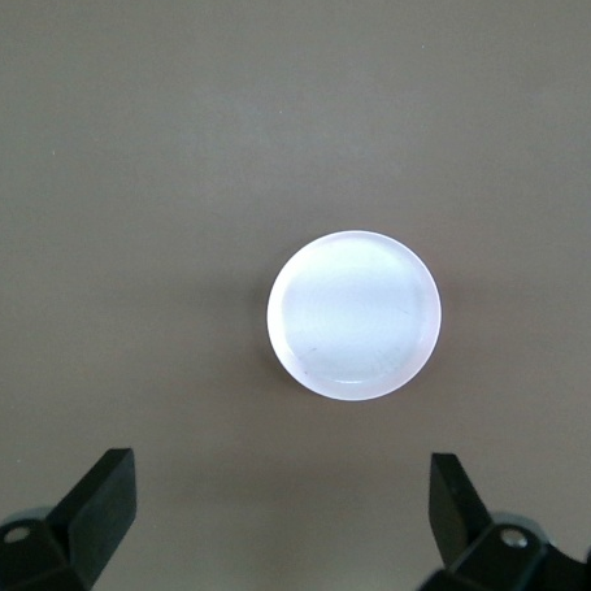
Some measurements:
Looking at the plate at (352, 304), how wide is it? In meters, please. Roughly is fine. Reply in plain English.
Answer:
The plate at (352, 304) measures 0.18 m across.
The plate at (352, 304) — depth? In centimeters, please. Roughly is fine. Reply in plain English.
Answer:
The range from the camera to the plate at (352, 304) is 55 cm.
